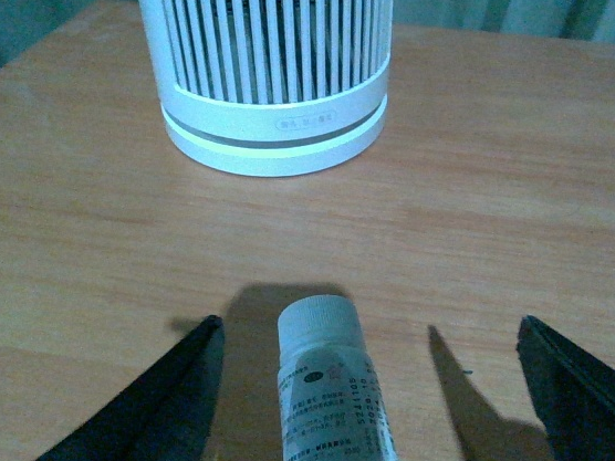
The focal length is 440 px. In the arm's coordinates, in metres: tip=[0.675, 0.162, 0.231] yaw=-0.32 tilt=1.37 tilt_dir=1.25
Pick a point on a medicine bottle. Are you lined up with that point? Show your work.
Medicine bottle: pixel (332, 407)
Going straight down, the gripper lands at: (361, 395)
Error right in the image ≈ -0.008 m
Error up in the image ≈ -0.004 m
Image right, in the arm's axes = (cos(yaw), sin(yaw)) = (cos(-0.32), sin(-0.32)) = (0.949, -0.315)
Image up, in the arm's axes = (-sin(yaw), cos(yaw)) = (0.315, 0.949)
Move = error right × image right + error up × image up = -0.008 × (0.949, -0.315) + (-0.004) × (0.315, 0.949) = (-0.009, -0.001) m
Target = tip + move = (0.675, 0.162) + (-0.009, -0.001) = (0.666, 0.161) m
Distance to move = √((-0.009)² + (-0.001)²) = 0.009 m
Lined up (within 0.02 m)? 0.009 < 0.02, so yes
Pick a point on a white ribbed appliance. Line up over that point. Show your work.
White ribbed appliance: pixel (270, 64)
Going straight down, the gripper lands at: (361, 395)
Error right in the image ≈ -0.035 m
Error up in the image ≈ 0.132 m
Image right, in the arm's axes = (cos(yaw), sin(yaw)) = (cos(-0.32), sin(-0.32)) = (0.949, -0.315)
Image up, in the arm's axes = (-sin(yaw), cos(yaw)) = (0.315, 0.949)
Move = error right × image right + error up × image up = -0.035 × (0.949, -0.315) + 0.132 × (0.315, 0.949) = (0.008, 0.136) m
Target = tip + move = (0.675, 0.162) + (0.008, 0.136) = (0.683, 0.298) m
Distance to move = √(0.008² + 0.136²) = 0.136 m
Lined up to begin with (within 0.02 m)? 0.136 ≥ 0.02, so no
